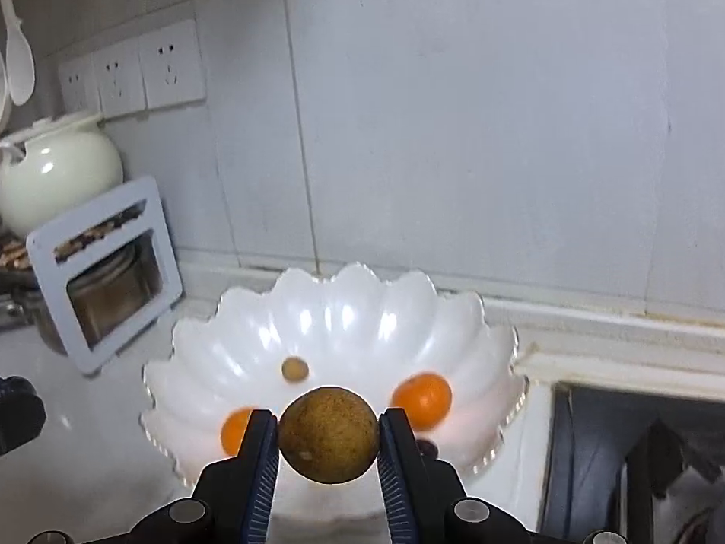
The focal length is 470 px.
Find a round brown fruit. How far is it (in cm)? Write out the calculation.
Location: (326, 430)
Edges: (328, 386), (328, 483)
Size in pixels = 483 - 386 = 97 px
Actual size ≈ 2.5 cm
Depth = focal length · actual size / size in pixels = 470 · 2.5 / 97 = 12.1 cm
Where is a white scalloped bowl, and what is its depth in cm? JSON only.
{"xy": [364, 334], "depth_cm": 44.0}
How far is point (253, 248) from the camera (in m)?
0.532
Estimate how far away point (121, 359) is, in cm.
48.3
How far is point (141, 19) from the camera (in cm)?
43.5
